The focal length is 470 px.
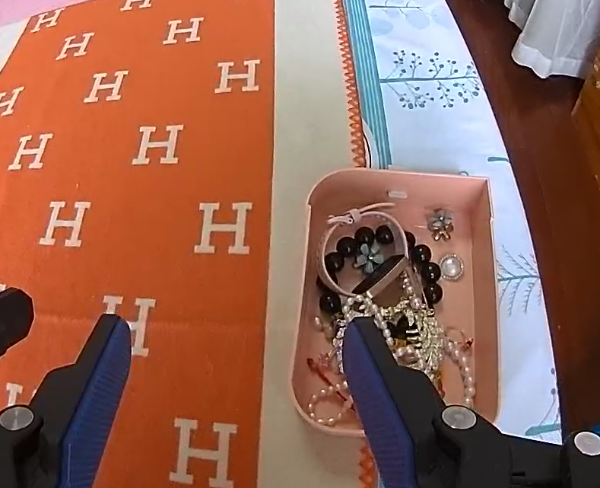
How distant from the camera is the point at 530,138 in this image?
1.235 m

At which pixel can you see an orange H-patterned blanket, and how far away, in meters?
[107,148], 0.424 meters

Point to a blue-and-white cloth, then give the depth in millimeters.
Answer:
[428, 55], 456 millimeters

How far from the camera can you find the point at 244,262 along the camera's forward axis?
358mm

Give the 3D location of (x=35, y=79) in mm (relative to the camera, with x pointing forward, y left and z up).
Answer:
(491, 328, 206)

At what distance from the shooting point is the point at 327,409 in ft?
0.987

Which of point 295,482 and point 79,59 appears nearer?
point 295,482

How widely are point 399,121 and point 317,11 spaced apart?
189mm

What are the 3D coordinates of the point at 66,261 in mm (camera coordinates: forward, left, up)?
(368, 200, -17)

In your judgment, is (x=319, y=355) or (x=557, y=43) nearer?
(x=319, y=355)

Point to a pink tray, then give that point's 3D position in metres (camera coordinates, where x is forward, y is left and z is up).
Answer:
(405, 180), at (0.334, -0.078, 0.045)

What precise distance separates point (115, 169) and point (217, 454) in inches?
10.69

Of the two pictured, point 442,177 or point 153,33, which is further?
point 153,33

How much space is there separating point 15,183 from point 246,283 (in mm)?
274

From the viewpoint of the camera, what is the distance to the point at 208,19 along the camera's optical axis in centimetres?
50.7

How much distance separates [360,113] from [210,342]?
244mm

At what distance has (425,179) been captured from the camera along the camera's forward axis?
331 millimetres

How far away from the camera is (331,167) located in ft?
1.287

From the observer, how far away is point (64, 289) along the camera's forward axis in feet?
1.166

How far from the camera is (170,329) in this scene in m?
0.336
